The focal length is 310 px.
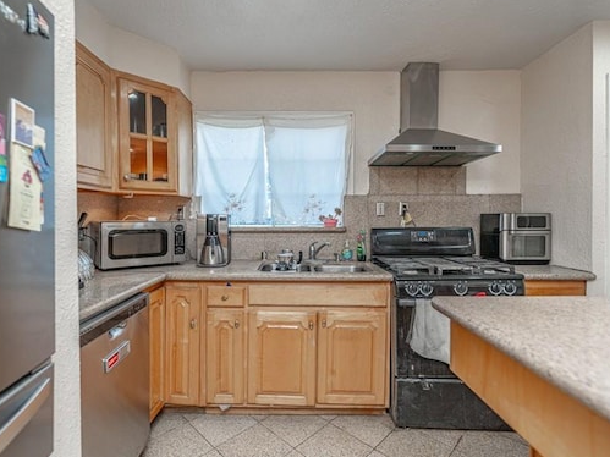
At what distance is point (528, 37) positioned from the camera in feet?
7.13

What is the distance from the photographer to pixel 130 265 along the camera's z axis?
203 cm

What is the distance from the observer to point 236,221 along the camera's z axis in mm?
2616

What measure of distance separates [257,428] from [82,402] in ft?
3.66

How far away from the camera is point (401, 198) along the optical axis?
2668mm

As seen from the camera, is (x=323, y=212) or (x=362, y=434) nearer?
(x=362, y=434)

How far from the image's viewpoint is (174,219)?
2518mm

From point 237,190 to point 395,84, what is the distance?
1598 millimetres

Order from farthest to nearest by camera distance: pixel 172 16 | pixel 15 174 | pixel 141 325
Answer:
1. pixel 172 16
2. pixel 141 325
3. pixel 15 174

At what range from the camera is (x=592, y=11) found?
1911mm

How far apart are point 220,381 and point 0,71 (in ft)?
6.17

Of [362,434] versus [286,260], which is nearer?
[362,434]

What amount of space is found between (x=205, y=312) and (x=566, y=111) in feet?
9.15

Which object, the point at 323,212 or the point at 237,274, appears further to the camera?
the point at 323,212

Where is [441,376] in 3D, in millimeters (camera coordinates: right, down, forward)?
(815, 884, 1947)

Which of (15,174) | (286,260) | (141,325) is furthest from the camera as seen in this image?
(286,260)

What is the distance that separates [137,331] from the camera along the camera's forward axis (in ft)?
5.04

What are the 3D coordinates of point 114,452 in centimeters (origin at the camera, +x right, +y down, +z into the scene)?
(-81, 95, 134)

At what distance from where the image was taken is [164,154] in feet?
7.31

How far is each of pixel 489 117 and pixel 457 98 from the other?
1.04 feet

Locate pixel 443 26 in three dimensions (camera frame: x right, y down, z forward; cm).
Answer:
(89, -131, 201)

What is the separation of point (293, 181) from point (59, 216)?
1854 mm

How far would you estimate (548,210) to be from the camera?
7.91ft
